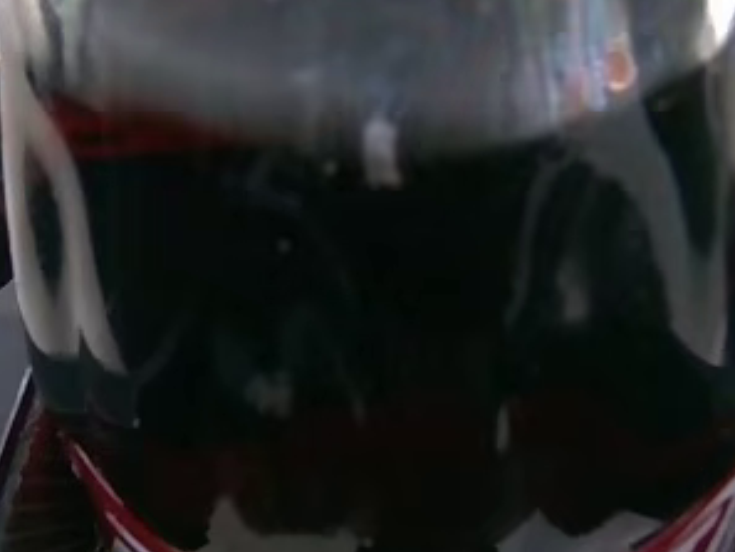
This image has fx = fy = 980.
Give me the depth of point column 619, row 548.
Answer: 6.2 centimetres
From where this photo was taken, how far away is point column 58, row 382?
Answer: 6.2 centimetres
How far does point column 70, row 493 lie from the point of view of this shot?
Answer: 6.8 centimetres
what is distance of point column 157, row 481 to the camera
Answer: 6.0 centimetres
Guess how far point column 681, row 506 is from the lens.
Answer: 6.3 centimetres
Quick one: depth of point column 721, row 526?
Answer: 6.7 centimetres
